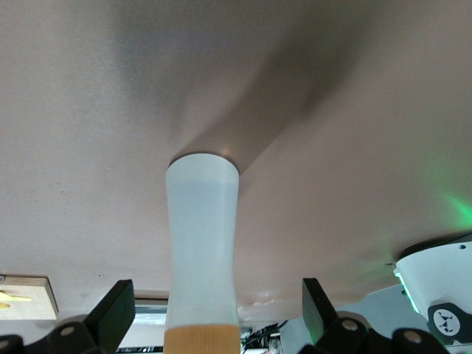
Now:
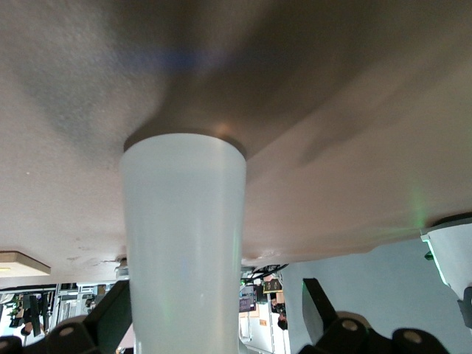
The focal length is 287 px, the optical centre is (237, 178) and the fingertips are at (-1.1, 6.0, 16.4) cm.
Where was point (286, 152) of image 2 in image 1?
[265, 170]
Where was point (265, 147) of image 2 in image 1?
[251, 165]
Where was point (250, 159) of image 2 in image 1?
[242, 175]
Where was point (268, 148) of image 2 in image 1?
[253, 166]
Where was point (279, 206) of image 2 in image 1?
[267, 225]
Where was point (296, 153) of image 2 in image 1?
[272, 170]
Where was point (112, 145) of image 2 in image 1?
[161, 160]
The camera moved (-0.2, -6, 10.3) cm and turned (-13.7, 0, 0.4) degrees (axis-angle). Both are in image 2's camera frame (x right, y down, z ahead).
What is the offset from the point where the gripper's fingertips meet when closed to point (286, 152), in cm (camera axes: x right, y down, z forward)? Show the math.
Match in image 1: (265, 170)
Lens distortion: small
Without the rotation = (265, 170) rotated by (13.7, 0, -0.4) degrees = (266, 99)
Parallax in y = 99 − 152 = -53 px
Pixels from centre = 99 − 178 = -79 px
Depth = (focal length × move down − pixels from centre × move ahead) / parallax = (287 × (-6) − (-79) × 10.3) / (-53) = (-1722 − (-813.7)) / (-53) = -908.3 / (-53) = 17.1 cm
Right of the camera = (x − centre x) × depth / focal length = (286 − 237) × 17.1 / 287 = 2.9 cm
Down from the camera = (y − centre y) × depth / focal length = (152 − 178) × 17.1 / 287 = -1.5 cm
Offset = (right, down, depth) − fingertips = (2.9, -1.5, 17.1) − (-1.1, 6.0, 16.4) = (4.0, -7.5, 0.7) cm
Between the fingers? no
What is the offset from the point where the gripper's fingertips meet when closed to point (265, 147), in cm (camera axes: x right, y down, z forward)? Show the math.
Match in image 1: (251, 165)
Lens distortion: small
Without the rotation = (251, 165) rotated by (13.7, 0, -0.4) degrees = (251, 94)
Parallax in y = 94 − 147 = -53 px
Pixels from centre = 94 − 178 = -84 px
Depth = (focal length × move down − pixels from centre × move ahead) / parallax = (287 × (-6) − (-84) × 10.3) / (-53) = (-1722 − (-865.2)) / (-53) = -856.8 / (-53) = 16.2 cm
Right of the camera = (x − centre x) × depth / focal length = (265 − 237) × 16.2 / 287 = 1.6 cm
Down from the camera = (y − centre y) × depth / focal length = (147 − 178) × 16.2 / 287 = -1.7 cm
Offset = (right, down, depth) − fingertips = (1.6, -1.7, 16.2) − (-1.1, 6.0, 16.4) = (2.7, -7.7, -0.2) cm
Between the fingers? no
